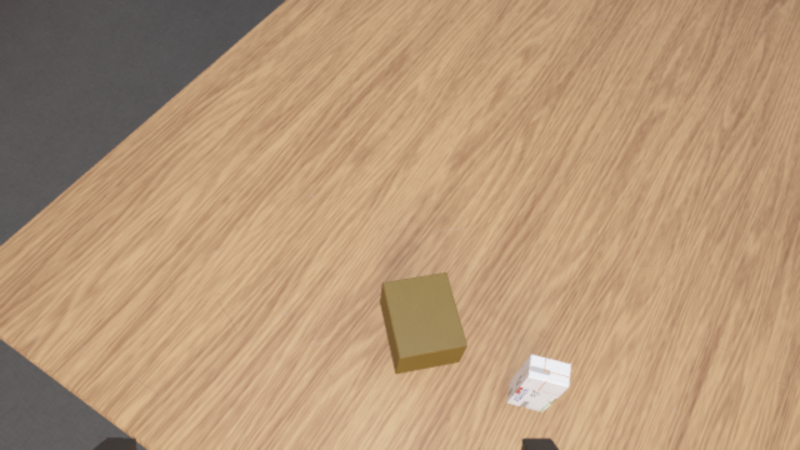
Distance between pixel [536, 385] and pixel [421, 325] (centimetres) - 9.2 cm
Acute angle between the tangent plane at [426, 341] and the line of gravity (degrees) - 90 deg
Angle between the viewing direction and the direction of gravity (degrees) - 31 deg
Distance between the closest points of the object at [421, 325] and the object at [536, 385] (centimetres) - 4.1 cm
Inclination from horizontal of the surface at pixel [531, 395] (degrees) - 90 deg
